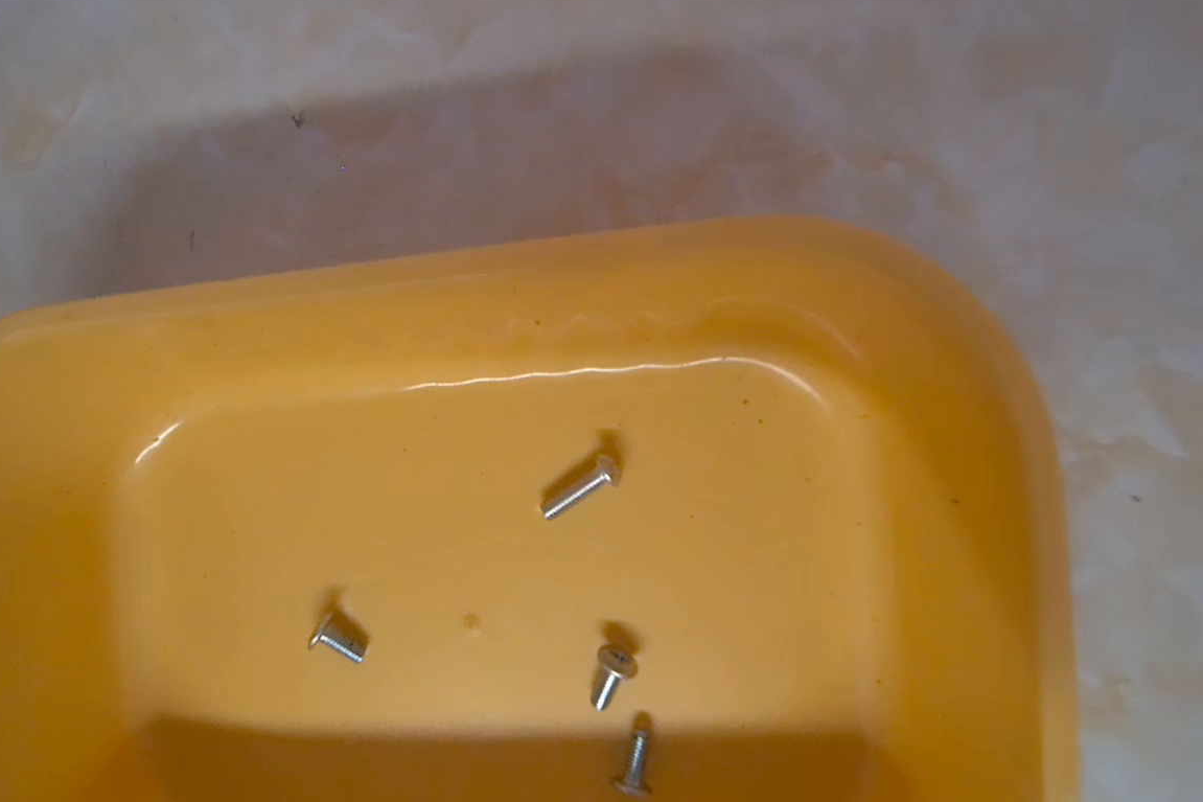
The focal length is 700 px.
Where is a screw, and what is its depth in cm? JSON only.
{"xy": [600, 475], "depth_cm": 19.2}
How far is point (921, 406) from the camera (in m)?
0.152
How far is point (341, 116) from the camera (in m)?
0.209
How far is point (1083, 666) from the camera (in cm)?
18.0
